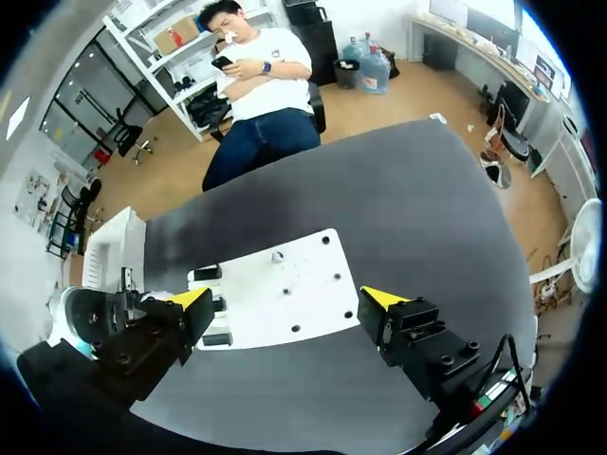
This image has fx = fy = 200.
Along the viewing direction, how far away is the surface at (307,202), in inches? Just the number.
14.2
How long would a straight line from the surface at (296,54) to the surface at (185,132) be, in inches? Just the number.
75.2
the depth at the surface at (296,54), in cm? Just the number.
72.1
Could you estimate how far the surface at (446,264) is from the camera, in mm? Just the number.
250
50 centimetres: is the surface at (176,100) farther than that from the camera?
yes
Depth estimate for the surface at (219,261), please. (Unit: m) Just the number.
0.360
